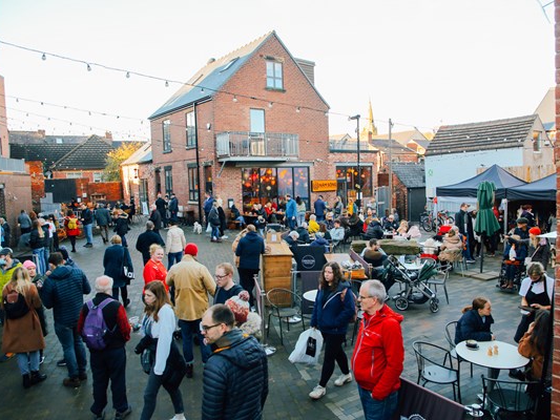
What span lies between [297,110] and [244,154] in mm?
4828

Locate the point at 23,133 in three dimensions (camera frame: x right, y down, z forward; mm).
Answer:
(-35717, -10626, 59621)

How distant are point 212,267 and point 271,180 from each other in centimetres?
1109

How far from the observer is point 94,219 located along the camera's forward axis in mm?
22654

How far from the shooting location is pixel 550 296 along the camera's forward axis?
635 centimetres

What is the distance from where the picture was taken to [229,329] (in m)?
3.12

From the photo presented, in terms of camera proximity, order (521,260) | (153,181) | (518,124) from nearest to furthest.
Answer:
(521,260) < (518,124) < (153,181)

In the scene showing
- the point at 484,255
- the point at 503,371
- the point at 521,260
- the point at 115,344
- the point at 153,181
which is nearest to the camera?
the point at 115,344

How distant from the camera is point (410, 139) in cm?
7593

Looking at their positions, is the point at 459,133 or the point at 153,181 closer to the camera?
the point at 459,133

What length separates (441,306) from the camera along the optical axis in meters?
8.67

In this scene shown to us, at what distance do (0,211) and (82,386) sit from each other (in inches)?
595

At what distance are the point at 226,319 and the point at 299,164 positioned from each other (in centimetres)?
2110

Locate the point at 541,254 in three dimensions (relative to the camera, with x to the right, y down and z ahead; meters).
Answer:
(5.61, 0.96, 9.02)

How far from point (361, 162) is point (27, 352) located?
23.4 m

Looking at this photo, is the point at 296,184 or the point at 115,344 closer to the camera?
the point at 115,344

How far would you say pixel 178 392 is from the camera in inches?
182

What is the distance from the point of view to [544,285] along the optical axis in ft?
20.9

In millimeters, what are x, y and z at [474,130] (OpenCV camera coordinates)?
(10856, -4433, 23539)

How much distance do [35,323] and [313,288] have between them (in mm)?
4599

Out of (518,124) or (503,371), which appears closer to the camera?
(503,371)

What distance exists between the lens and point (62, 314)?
5.58 meters

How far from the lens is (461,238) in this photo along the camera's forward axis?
39.9ft
